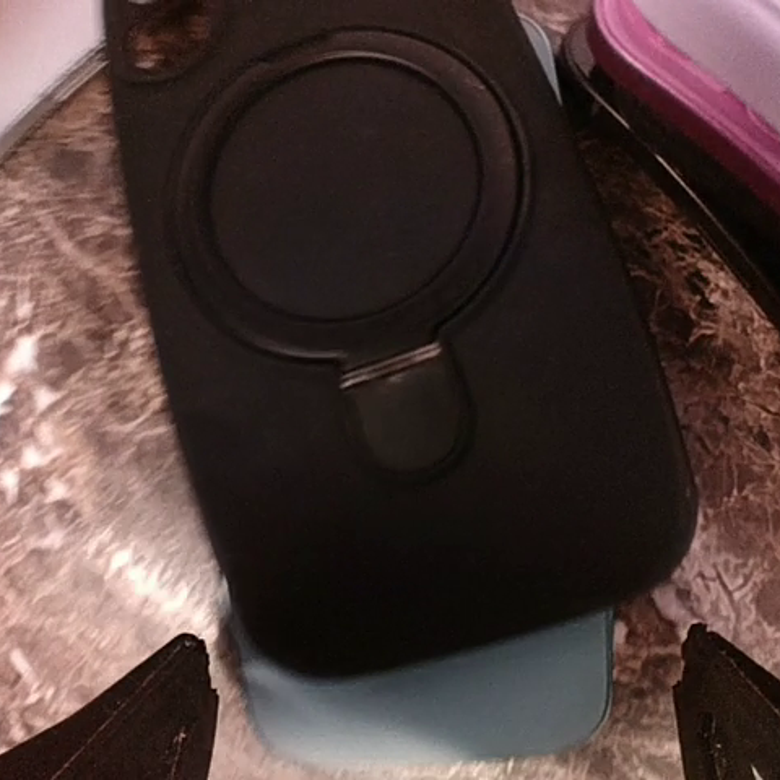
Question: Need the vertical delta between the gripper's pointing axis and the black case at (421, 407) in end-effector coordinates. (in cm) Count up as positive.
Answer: 5.1

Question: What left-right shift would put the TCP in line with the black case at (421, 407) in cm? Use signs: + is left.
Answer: 0.4

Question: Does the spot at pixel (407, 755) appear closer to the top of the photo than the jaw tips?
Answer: no

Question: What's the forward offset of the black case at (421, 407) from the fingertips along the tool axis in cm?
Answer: 0.8

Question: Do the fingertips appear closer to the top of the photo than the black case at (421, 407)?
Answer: no

